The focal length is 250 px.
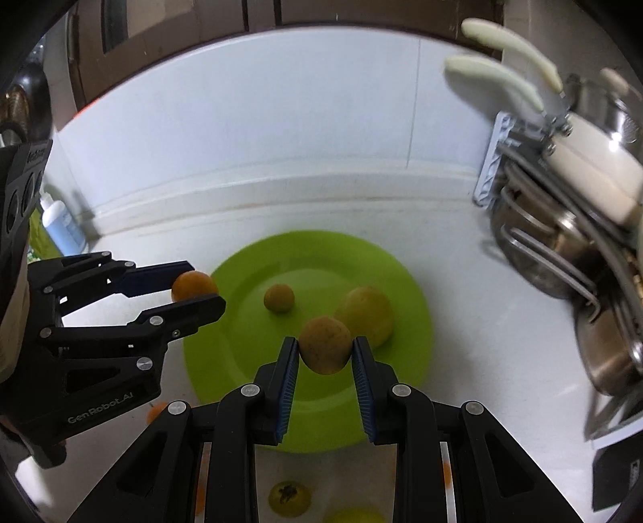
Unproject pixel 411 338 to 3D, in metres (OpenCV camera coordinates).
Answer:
(0.072, 0.053, 0.195)

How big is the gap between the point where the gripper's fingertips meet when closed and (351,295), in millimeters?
68

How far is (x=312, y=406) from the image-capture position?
17.1 centimetres

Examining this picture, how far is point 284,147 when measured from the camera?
0.303 metres

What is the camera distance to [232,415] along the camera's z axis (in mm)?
61

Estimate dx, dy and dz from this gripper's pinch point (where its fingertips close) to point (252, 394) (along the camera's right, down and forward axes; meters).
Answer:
(-0.025, 0.002, -0.057)

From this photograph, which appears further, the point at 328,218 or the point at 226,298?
the point at 328,218

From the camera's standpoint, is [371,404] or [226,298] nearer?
[371,404]

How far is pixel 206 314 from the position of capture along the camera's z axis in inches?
5.15

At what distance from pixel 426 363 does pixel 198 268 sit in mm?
272

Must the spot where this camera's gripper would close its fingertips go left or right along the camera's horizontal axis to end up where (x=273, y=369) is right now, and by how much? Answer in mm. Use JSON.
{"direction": "left", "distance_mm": 21}

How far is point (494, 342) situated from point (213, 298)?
0.825 feet

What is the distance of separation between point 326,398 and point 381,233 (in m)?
0.212

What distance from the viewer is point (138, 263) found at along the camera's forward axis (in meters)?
0.291

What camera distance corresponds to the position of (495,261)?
0.892 feet

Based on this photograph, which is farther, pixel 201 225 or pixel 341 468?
pixel 201 225

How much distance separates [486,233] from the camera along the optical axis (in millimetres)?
308

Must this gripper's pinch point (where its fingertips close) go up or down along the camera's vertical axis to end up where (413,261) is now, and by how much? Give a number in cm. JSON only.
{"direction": "up", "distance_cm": 5.4}

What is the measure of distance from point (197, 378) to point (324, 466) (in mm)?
124

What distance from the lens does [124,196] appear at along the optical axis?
0.317 m

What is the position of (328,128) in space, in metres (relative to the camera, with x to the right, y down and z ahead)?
(0.004, -0.194, 0.286)

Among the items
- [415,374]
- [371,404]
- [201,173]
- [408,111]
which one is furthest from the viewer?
[201,173]

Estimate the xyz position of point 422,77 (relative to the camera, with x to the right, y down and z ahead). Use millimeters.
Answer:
(125, -256, 223)

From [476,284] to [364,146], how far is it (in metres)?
0.233

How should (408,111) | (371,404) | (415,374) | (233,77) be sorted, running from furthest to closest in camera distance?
(408,111)
(233,77)
(415,374)
(371,404)

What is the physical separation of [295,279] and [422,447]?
0.218 meters

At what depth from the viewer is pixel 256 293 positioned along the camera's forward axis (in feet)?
0.805
